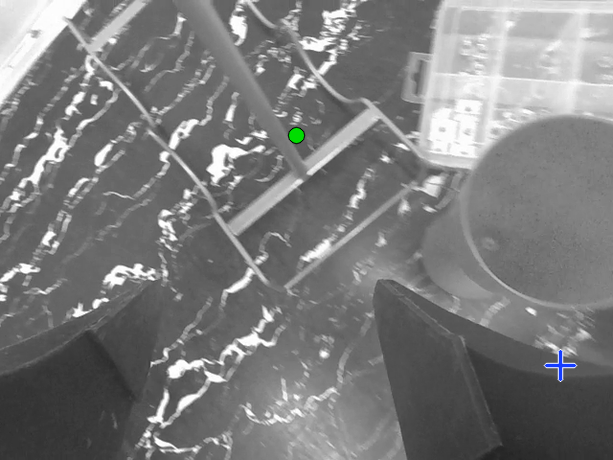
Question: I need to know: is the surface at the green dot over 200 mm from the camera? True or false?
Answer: true

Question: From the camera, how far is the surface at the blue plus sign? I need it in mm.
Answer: The camera is 74 mm from the surface at the blue plus sign.

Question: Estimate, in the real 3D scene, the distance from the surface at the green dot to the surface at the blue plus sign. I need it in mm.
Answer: I'd say 331 mm.

